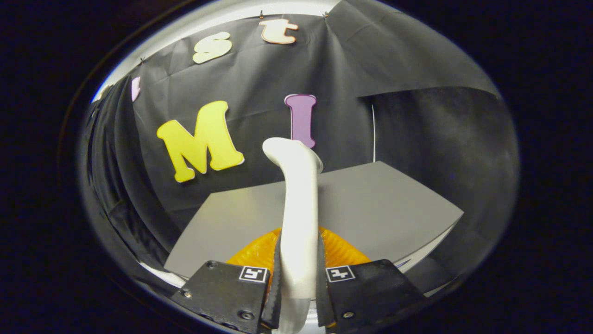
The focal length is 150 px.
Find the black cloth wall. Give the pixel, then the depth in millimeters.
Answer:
[259, 93], 497 millimeters

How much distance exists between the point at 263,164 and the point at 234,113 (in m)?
0.277

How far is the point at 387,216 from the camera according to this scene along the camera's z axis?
191 mm

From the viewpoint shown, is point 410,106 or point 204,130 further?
point 204,130

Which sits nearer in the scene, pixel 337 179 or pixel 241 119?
pixel 337 179

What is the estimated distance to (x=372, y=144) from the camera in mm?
625

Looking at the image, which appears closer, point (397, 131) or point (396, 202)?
point (396, 202)

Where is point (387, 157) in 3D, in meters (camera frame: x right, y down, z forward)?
(0.377, -0.056, 0.569)

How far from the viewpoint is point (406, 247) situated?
12.5cm

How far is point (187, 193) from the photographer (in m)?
0.588

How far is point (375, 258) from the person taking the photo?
5.00 inches

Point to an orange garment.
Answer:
(343, 250)

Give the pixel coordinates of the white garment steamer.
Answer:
(299, 204)

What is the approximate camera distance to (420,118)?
0.329 metres

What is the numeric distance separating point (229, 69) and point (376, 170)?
2.255 ft

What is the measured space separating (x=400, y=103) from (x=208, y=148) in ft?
2.552

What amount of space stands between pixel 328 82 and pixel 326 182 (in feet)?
1.611

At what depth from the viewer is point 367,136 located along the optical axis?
1.982 ft

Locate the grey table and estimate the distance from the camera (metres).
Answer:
(384, 208), 0.211 metres

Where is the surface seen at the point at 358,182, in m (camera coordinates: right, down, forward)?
(0.129, 0.034, 0.314)

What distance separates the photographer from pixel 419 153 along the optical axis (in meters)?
0.387
